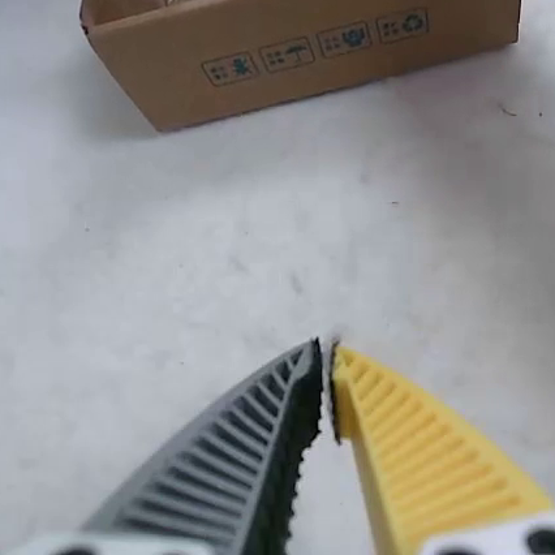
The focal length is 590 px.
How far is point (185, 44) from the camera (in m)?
0.245
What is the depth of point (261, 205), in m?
0.249
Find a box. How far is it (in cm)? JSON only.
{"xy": [309, 22], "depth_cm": 24.2}
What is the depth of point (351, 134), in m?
0.257
